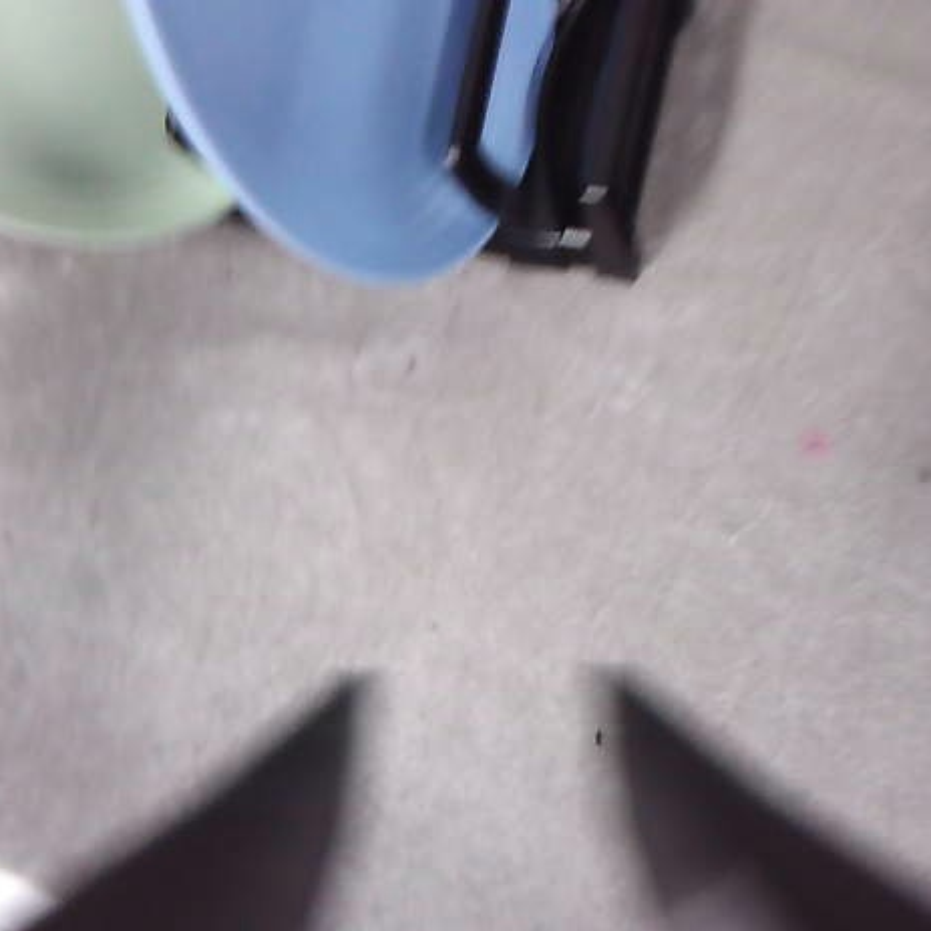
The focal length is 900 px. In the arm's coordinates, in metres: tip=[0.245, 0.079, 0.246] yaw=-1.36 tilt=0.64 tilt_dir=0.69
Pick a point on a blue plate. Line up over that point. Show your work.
Blue plate: pixel (326, 121)
Where the gripper would land: (675, 669)
Offset right in the picture ≈ -0.083 m
Offset up in the picture ≈ 0.159 m
Picture right, in the arm's axes = (cos(yaw), sin(yaw)) = (cos(-1.36), sin(-1.36)) = (0.209, -0.978)
Picture up, in the arm's axes = (-sin(yaw), cos(yaw)) = (0.978, 0.209)
Move = offset right · picture right + offset up · picture up = -0.083 · (0.209, -0.978) + 0.159 · (0.978, 0.209) = (0.138, 0.114) m
New position = tip + move = (0.245, 0.079) + (0.138, 0.114) = (0.383, 0.193) m
Length of the move = √(0.138² + 0.114²) = 0.179 m
Lined up before moving (within 0.02 m)? 0.179 ≥ 0.02, so no
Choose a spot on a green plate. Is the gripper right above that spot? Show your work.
Green plate: pixel (5, 121)
Where the gripper would land: (675, 669)
Offset right in the picture ≈ -0.229 m
Offset up in the picture ≈ 0.198 m
Picture right, in the arm's axes = (cos(yaw), sin(yaw)) = (cos(-1.36), sin(-1.36)) = (0.209, -0.978)
Picture up, in the arm's axes = (-sin(yaw), cos(yaw)) = (0.978, 0.209)
Move = offset right · picture right + offset up · picture up = -0.229 · (0.209, -0.978) + 0.198 · (0.978, 0.209) = (0.146, 0.265) m
New position = tip + move = (0.245, 0.079) + (0.146, 0.265) = (0.391, 0.344) m
Length of the move = √(0.146² + 0.265²) = 0.303 m
Lined up (within 0.02 m)? 0.303 ≥ 0.02, so no
